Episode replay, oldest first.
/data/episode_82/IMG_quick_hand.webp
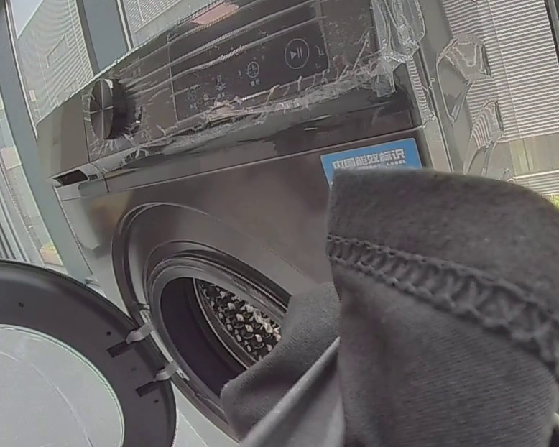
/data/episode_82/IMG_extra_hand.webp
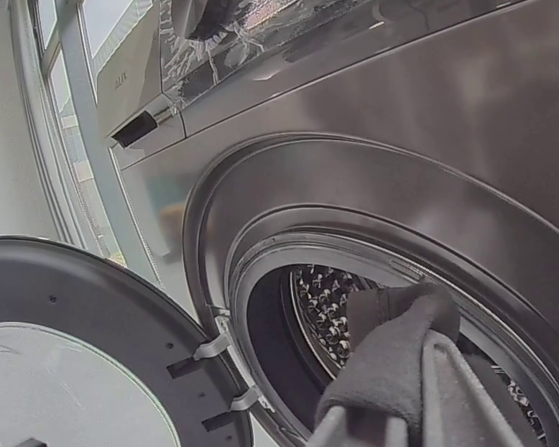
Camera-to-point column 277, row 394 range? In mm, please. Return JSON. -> {"value_mm": 414}
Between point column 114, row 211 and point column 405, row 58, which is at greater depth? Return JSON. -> {"value": "point column 114, row 211"}
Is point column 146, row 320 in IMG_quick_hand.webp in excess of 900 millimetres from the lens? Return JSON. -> {"value": false}
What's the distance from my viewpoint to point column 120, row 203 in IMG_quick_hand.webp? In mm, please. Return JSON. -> {"value_mm": 444}
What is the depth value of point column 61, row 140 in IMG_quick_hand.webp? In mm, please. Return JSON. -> {"value_mm": 490}
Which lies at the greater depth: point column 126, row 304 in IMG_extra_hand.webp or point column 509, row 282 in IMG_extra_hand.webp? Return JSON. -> {"value": "point column 126, row 304 in IMG_extra_hand.webp"}
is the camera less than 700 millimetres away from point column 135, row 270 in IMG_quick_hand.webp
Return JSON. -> {"value": true}
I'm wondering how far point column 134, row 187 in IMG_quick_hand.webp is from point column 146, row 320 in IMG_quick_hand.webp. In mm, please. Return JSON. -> {"value_mm": 264}
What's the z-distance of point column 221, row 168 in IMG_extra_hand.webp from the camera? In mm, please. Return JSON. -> {"value_mm": 292}
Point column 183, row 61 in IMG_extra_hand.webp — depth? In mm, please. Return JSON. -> {"value_mm": 260}
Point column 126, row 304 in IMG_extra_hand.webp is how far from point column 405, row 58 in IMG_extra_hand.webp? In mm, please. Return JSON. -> {"value_mm": 365}
